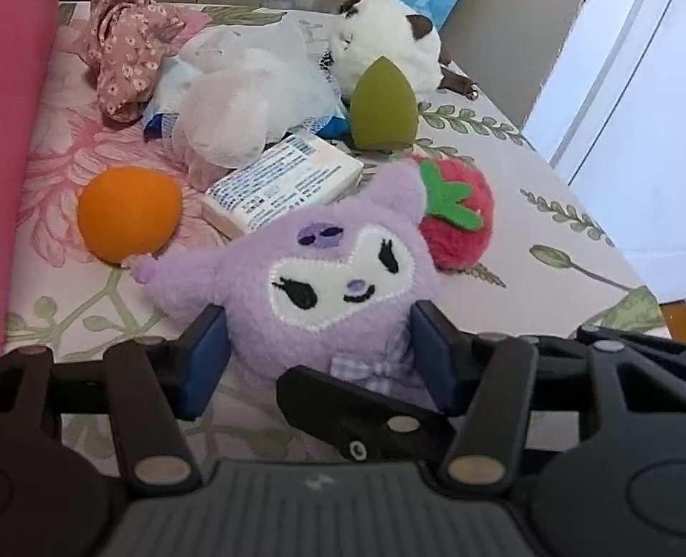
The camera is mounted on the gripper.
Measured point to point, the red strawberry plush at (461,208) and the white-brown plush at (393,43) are 119mm apart.
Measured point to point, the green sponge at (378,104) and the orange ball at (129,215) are 155mm apart.
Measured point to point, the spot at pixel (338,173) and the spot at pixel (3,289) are 165mm apart.
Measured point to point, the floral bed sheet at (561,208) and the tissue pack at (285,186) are 195mm apart.
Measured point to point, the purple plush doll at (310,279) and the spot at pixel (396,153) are 188mm apart.
